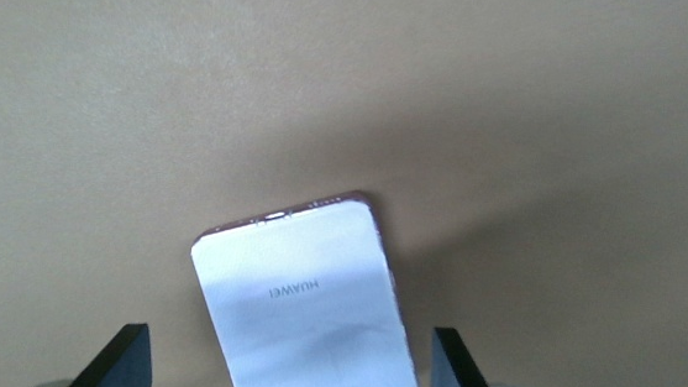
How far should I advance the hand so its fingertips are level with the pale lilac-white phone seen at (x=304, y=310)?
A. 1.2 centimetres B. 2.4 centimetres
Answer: B
